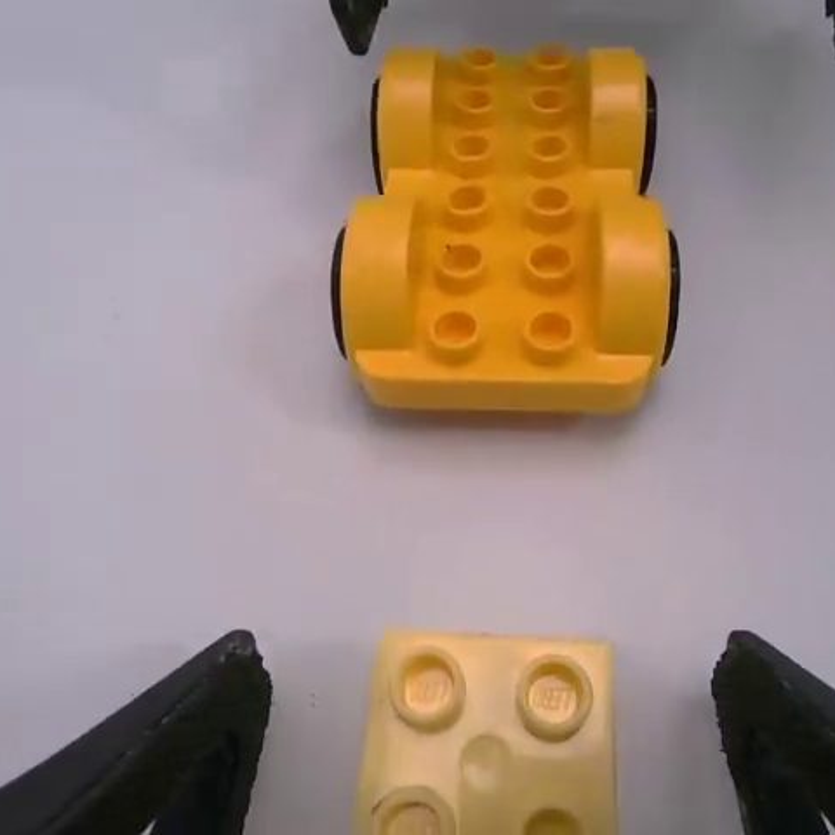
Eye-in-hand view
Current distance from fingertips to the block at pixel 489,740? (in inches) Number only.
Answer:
0.5
